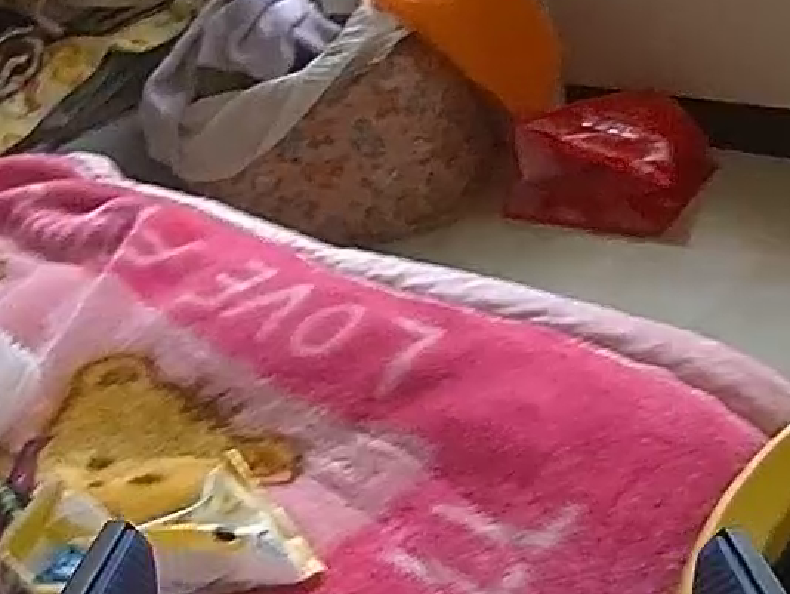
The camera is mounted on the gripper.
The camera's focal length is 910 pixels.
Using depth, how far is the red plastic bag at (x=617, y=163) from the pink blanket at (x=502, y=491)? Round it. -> 1.20 m
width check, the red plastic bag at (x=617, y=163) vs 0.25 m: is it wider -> Yes
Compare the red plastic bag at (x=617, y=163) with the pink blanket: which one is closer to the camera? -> The pink blanket
